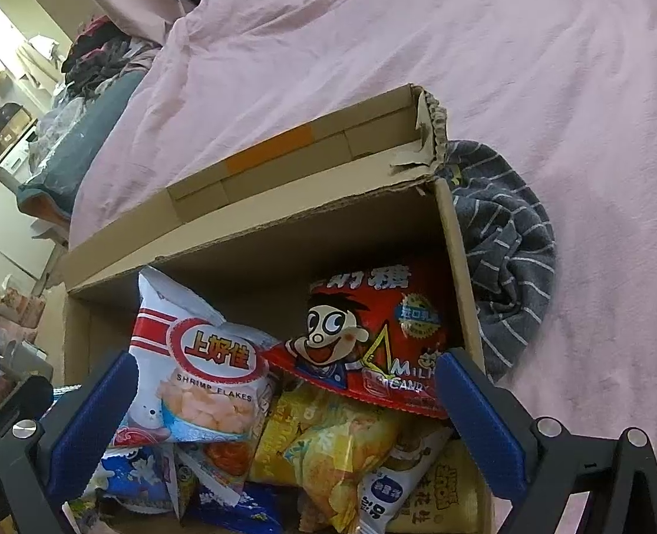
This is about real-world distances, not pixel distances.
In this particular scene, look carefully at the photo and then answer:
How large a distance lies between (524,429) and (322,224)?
124 mm

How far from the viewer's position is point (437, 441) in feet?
0.574

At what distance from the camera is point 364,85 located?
427 millimetres

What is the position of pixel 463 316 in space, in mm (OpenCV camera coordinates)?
(49, 18, 125)

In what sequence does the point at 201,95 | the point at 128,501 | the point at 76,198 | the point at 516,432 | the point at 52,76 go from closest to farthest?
the point at 516,432 → the point at 128,501 → the point at 76,198 → the point at 201,95 → the point at 52,76

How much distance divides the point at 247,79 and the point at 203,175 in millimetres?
376

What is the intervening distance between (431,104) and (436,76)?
11.87 inches

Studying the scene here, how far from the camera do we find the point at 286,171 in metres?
0.332

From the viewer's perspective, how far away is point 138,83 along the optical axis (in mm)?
632

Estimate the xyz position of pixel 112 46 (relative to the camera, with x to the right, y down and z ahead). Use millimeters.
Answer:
(-542, -569, 684)

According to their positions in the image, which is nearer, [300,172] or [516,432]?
[516,432]

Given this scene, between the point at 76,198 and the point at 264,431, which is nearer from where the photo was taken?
the point at 264,431

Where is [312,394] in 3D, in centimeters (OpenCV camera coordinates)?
(-0.8, 7.3, 20.0)

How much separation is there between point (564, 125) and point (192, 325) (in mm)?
351

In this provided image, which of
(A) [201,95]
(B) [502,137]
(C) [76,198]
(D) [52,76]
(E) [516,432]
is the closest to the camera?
(E) [516,432]

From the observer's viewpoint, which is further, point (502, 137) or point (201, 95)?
point (201, 95)

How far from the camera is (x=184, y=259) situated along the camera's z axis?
0.630 ft

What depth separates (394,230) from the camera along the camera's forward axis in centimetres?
17.8

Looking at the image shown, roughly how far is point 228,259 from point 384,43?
0.505 meters

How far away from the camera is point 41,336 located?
1572 millimetres

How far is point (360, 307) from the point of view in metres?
0.179

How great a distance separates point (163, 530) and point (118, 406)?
170 mm

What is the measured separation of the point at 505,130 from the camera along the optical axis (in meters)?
0.303
